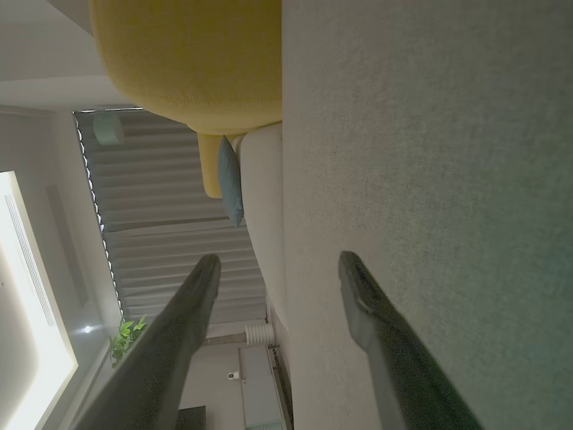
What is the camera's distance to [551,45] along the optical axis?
8.6cm

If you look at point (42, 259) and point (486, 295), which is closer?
point (486, 295)

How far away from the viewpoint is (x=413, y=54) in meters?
0.136

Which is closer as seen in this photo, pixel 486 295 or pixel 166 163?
pixel 486 295

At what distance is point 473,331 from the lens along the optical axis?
118 millimetres

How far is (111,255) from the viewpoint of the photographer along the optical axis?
3750 mm

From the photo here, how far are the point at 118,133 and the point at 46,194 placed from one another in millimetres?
1069

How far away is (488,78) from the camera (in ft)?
0.345

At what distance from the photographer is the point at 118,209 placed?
364.3 centimetres

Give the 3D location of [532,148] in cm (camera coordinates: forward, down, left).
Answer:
(9.4, -2.1, -7.7)

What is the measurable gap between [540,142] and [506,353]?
74mm

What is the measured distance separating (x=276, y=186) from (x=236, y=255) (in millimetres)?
3508

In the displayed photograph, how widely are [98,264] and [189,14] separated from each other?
4100mm

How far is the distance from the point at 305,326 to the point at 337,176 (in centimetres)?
18.7

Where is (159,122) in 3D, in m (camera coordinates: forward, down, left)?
(3.477, -1.086, 1.496)

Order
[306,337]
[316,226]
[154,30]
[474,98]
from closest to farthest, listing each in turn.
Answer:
1. [474,98]
2. [316,226]
3. [306,337]
4. [154,30]

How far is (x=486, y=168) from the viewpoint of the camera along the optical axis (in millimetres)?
109

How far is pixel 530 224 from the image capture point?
0.096 metres

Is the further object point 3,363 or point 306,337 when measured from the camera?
point 3,363

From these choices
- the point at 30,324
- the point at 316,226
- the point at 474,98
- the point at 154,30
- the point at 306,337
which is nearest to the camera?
the point at 474,98

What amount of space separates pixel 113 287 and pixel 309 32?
444.1cm

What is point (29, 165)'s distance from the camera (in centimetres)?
284.0

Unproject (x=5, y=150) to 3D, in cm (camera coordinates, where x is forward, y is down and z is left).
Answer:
(252.1, -59.0, 252.7)
